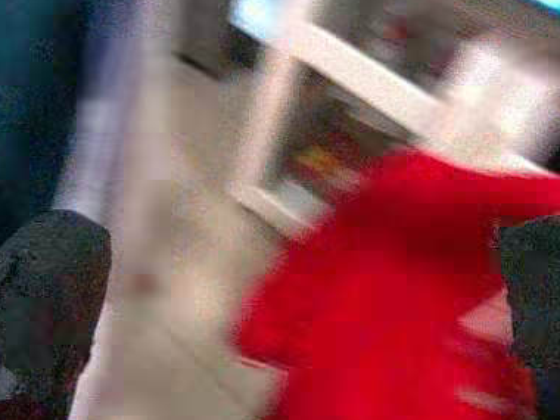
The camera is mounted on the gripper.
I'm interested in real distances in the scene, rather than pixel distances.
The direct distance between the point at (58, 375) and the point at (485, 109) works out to 32.8 inches.
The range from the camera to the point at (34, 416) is 2.6 inches.
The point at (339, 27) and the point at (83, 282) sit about 38.2 inches from each other.
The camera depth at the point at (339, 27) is 39.2 inches.
